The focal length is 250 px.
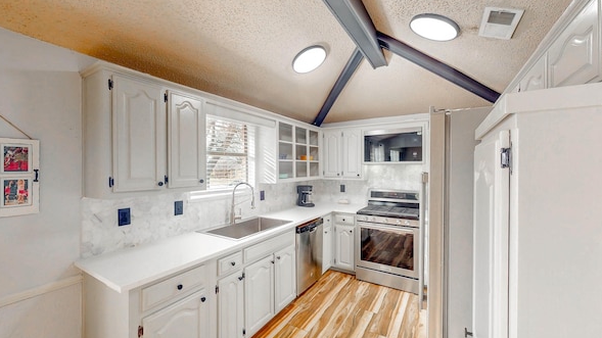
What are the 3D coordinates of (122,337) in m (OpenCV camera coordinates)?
(-0.95, 0.90, 1.33)

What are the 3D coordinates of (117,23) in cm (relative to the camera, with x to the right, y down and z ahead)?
(-110, -87, 147)

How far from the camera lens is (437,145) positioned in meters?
1.37

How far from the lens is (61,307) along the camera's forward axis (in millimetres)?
1516

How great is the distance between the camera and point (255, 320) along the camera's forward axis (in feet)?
6.90

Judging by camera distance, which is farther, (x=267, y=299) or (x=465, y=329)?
(x=267, y=299)

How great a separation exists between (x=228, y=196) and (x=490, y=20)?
2.47 m

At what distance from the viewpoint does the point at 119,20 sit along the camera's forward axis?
57.1 inches

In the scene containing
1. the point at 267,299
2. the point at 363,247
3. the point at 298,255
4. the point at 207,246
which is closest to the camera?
the point at 207,246

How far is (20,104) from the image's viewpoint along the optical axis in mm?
1371

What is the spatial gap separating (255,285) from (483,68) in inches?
105

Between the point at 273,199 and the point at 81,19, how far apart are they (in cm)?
240

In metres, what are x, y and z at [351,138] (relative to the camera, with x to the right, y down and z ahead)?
(0.73, -0.45, 3.66)

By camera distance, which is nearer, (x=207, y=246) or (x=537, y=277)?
(x=537, y=277)

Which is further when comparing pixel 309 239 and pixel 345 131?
pixel 345 131

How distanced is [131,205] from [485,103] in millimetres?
3633

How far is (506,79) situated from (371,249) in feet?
7.29

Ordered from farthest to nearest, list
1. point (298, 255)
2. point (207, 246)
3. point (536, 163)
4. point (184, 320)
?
point (298, 255)
point (207, 246)
point (184, 320)
point (536, 163)

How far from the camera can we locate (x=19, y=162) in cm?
136

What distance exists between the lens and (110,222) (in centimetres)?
172

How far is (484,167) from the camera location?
775 millimetres

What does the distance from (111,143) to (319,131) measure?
2773 mm

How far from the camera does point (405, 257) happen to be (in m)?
2.95
